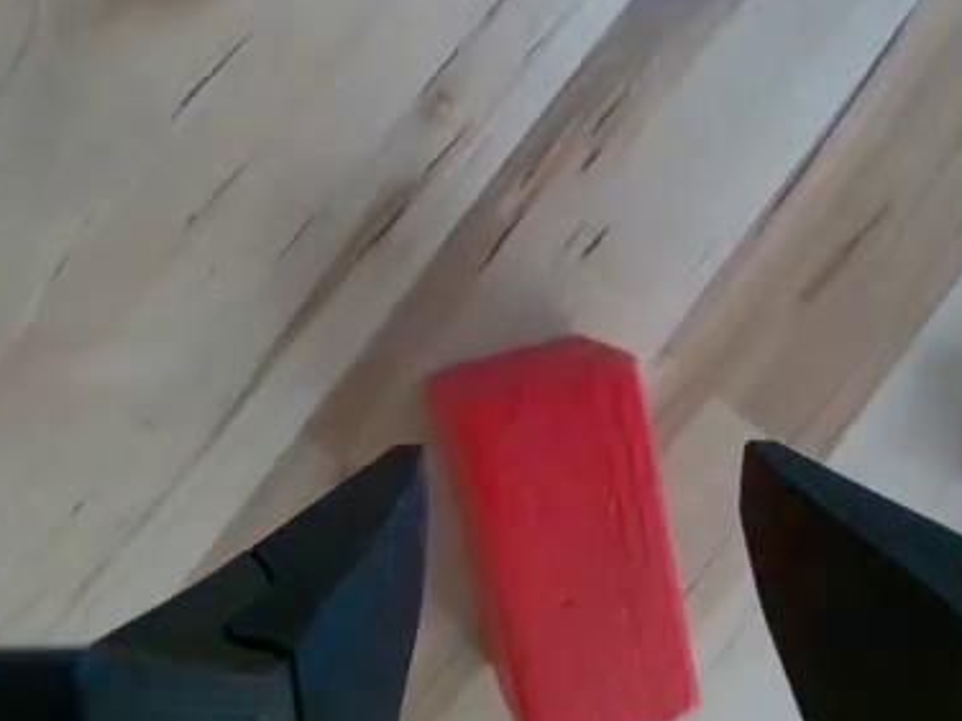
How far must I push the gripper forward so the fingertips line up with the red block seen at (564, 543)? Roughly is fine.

Looks like 1 cm.

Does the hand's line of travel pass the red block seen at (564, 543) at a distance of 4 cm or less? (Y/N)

Y

